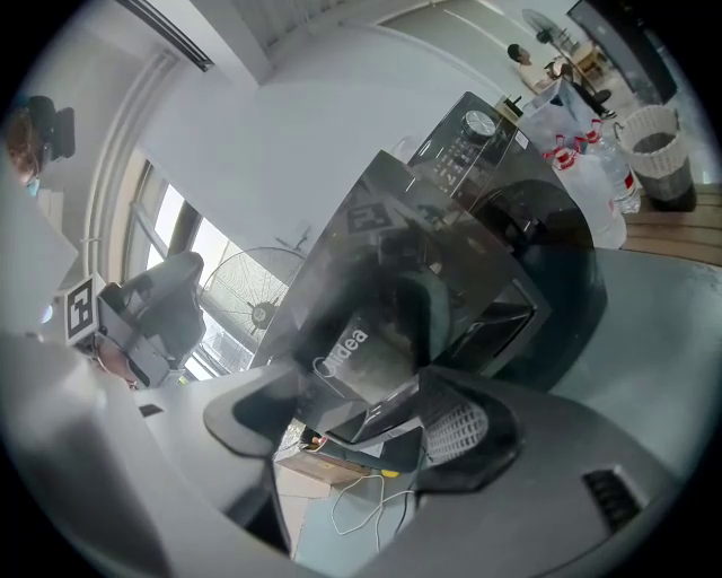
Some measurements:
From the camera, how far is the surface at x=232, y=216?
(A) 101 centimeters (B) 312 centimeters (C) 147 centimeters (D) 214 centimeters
(A) 101 centimeters
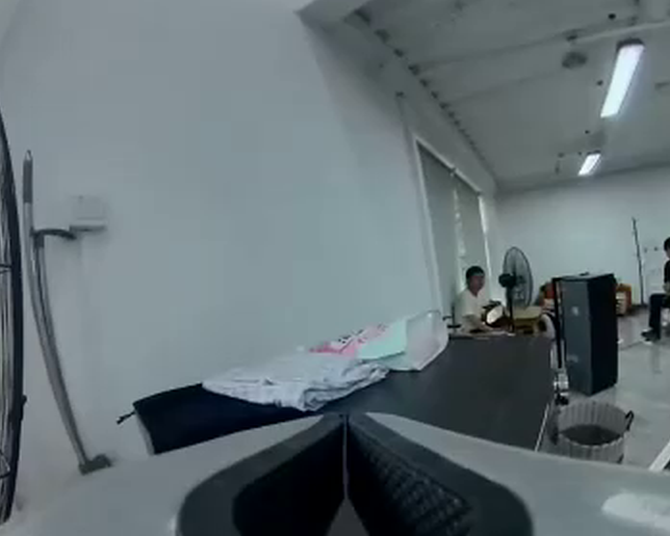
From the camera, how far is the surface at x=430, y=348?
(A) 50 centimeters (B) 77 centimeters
(A) 50 centimeters
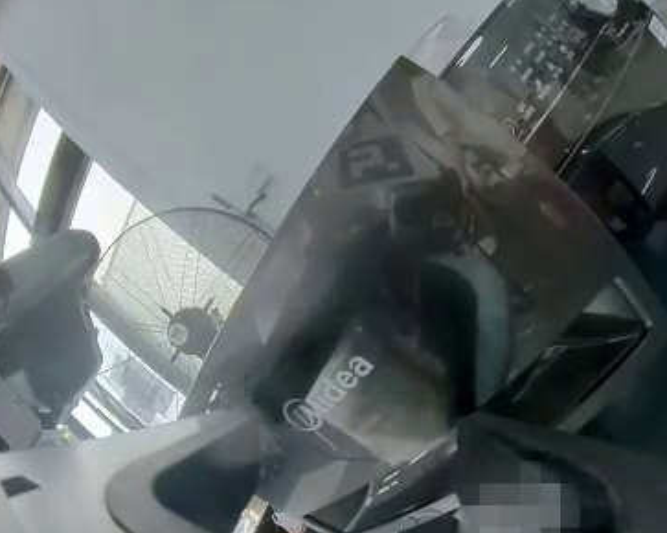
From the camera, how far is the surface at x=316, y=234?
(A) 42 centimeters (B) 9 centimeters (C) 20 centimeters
(B) 9 centimeters
